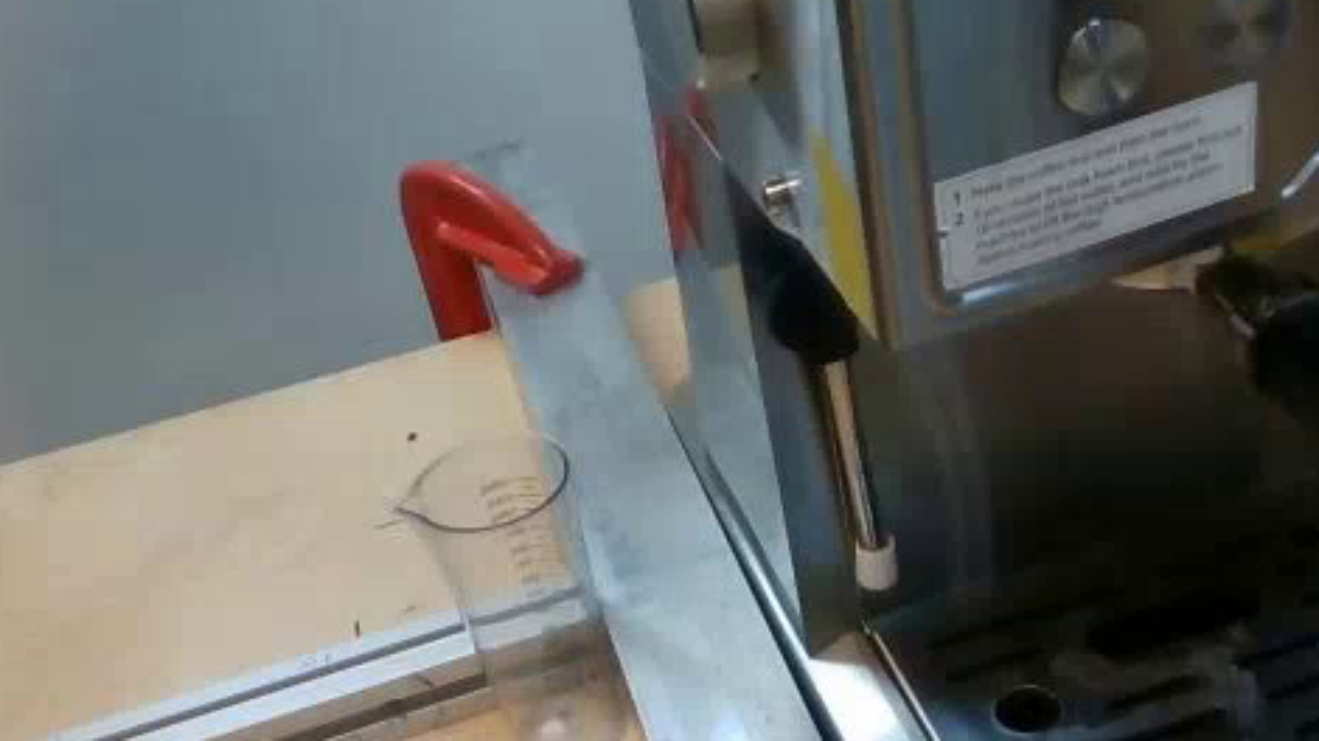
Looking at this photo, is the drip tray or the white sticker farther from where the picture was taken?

drip tray

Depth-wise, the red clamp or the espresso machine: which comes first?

espresso machine

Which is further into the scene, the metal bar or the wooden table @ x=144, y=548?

wooden table

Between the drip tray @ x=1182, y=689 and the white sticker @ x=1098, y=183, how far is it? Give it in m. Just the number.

0.201

